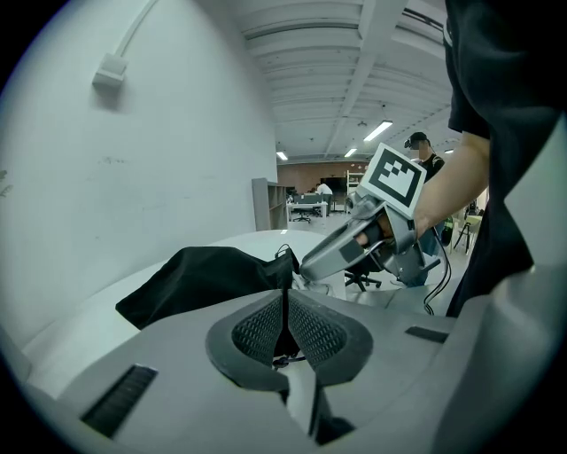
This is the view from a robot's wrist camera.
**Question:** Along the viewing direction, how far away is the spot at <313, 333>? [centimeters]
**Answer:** around 7.3 centimeters

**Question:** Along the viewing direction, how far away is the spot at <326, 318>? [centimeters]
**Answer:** around 6.5 centimeters

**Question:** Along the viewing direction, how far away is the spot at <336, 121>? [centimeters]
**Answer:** around 255.0 centimeters

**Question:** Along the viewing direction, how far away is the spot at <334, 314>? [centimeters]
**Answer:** around 6.6 centimeters

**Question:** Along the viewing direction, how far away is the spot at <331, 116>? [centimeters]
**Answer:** around 239.3 centimeters

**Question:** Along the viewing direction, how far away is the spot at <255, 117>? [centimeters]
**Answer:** around 109.3 centimeters

